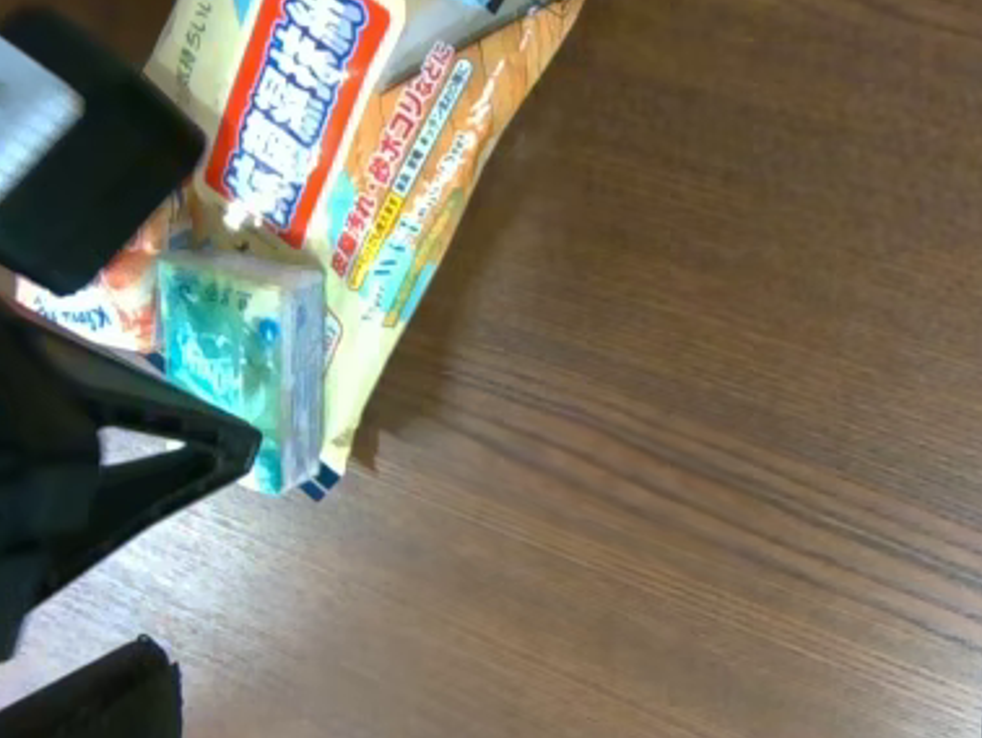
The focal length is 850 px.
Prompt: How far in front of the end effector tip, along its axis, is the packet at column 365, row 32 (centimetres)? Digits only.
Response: 19.1

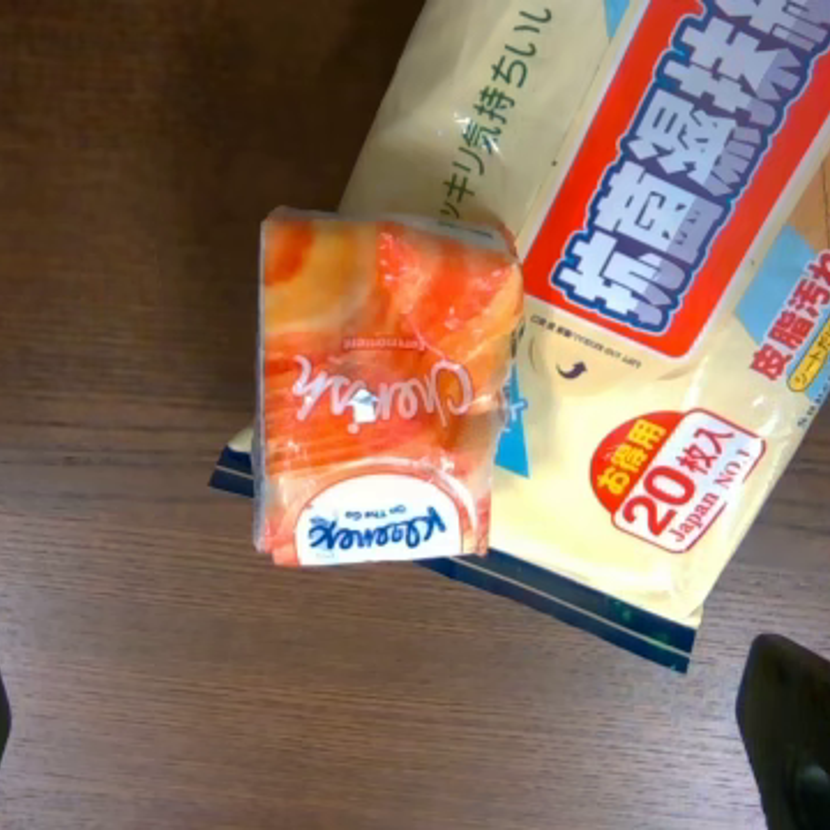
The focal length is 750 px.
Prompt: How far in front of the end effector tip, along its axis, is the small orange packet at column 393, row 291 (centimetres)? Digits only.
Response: 7.3

